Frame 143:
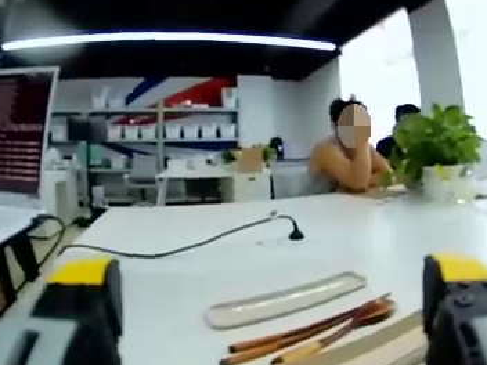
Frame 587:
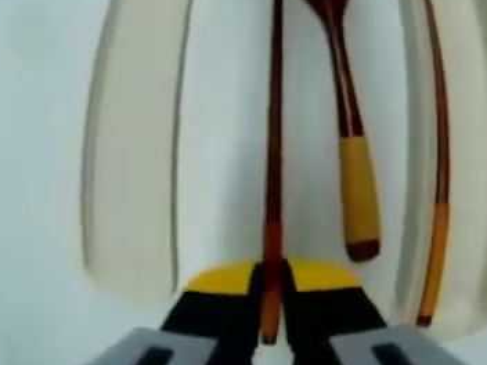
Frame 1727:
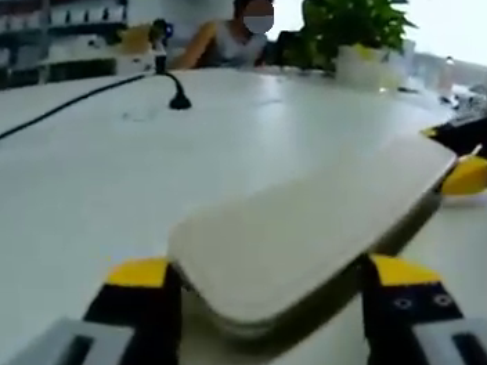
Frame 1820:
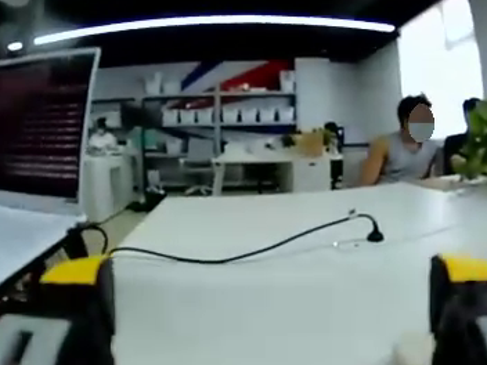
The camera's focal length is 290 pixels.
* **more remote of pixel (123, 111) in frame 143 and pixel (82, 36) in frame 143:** Pixel (123, 111) in frame 143
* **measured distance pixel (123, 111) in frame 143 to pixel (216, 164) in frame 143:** 2.50m
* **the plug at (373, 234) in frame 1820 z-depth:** 0.55m
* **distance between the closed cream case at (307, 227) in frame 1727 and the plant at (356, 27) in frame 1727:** 0.86m
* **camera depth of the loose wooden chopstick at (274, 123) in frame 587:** 0.12m
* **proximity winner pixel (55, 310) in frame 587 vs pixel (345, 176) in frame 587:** Pixel (345, 176) in frame 587
